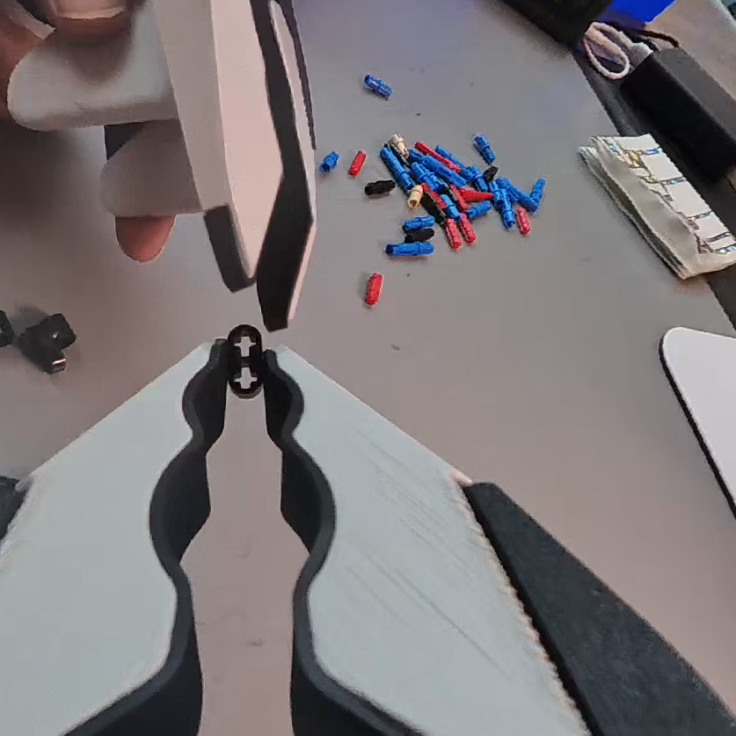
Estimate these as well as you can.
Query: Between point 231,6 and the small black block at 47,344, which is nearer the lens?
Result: point 231,6
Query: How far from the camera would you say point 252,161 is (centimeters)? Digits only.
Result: 14.5
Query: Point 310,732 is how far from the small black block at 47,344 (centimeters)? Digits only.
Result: 15.1
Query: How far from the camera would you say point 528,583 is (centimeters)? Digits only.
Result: 8.4
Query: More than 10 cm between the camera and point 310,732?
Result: No.
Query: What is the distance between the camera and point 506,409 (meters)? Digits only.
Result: 0.298
